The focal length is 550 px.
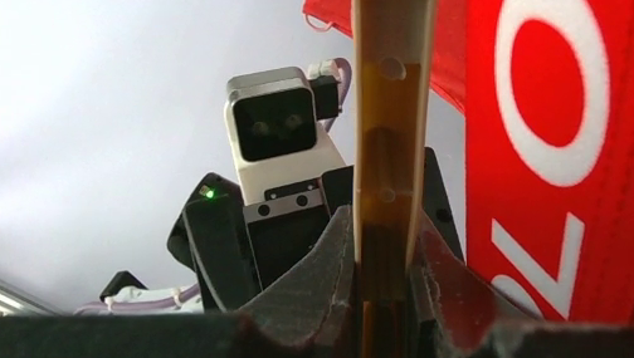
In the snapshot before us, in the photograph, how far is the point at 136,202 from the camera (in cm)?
90.7

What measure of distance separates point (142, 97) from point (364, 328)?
31.69 inches

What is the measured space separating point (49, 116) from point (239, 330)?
3.106 ft

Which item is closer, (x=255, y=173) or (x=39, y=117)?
(x=255, y=173)

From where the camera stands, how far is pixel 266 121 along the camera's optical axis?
28.8cm

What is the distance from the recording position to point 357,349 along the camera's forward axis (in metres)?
0.111

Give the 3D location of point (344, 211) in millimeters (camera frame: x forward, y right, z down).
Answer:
(137, 7, 8)

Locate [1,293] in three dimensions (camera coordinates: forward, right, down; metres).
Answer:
(0.967, -0.508, 0.185)

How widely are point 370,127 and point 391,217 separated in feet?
0.063

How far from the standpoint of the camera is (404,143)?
10.1cm

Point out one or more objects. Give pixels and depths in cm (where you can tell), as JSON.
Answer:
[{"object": "bar", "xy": [391, 158], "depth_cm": 10.2}, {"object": "red waistband", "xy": [555, 70]}]

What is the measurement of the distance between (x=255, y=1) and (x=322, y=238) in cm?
73.0

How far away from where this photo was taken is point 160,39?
0.829 metres

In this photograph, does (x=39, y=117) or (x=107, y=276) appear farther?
(x=107, y=276)

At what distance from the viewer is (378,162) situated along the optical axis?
103 mm

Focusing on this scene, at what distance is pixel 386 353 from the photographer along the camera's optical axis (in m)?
0.118

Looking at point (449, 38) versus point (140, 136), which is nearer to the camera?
point (449, 38)

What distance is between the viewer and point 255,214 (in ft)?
0.944
